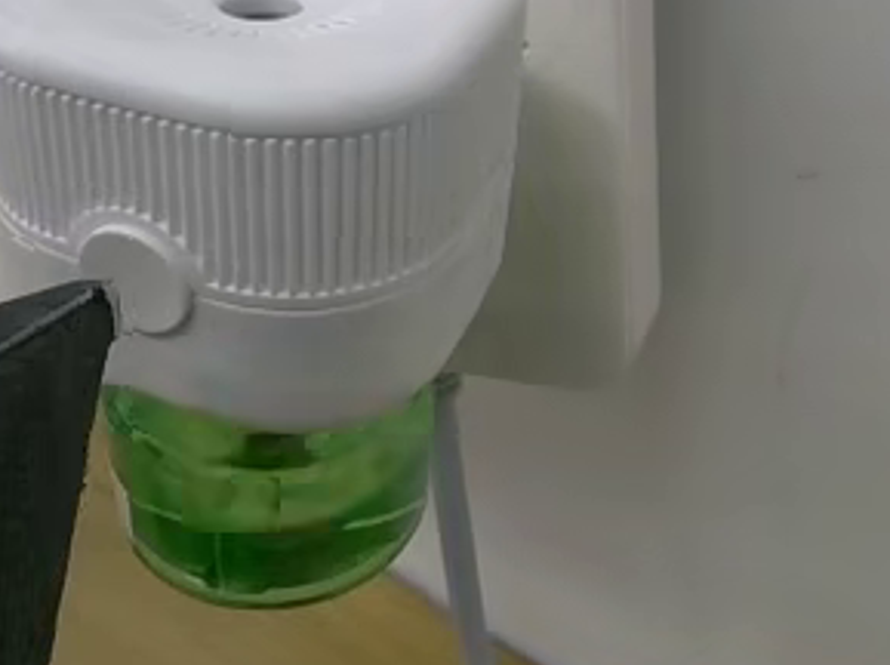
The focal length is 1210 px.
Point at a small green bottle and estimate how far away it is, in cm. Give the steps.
Location: (247, 518)
Endpoints: (125, 500), (427, 498)
Size in pixels = sqrt((427 - 125)^2 + (500 - 498)^2) = 302 px
Real size: about 4.3 cm
Depth = focal length * real size / size in pixels = 1210 * 4.3 / 302 = 17.2 cm
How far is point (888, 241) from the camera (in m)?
0.208
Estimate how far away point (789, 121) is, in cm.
20.5
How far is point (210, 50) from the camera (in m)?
0.123
